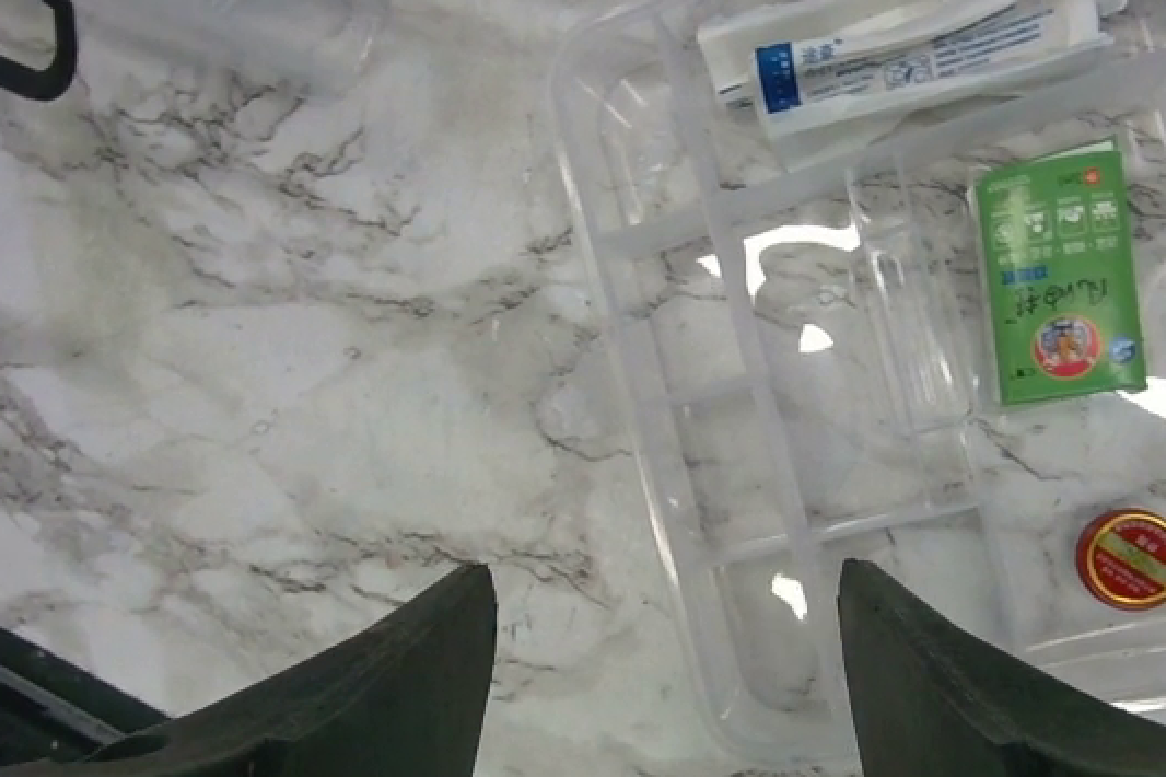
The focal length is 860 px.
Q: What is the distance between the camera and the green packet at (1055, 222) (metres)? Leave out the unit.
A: 0.202
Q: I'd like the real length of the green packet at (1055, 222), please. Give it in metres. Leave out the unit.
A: 0.056
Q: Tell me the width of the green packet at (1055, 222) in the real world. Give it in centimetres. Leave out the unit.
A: 3.2
